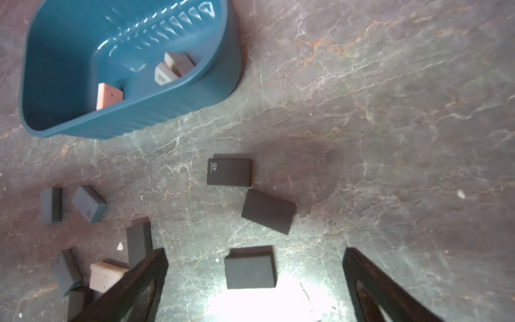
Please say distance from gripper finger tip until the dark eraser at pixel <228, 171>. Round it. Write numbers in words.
Nine centimetres.

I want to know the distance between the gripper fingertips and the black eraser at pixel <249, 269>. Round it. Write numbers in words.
Seven centimetres.

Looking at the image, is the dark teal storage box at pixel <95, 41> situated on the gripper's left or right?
Left.

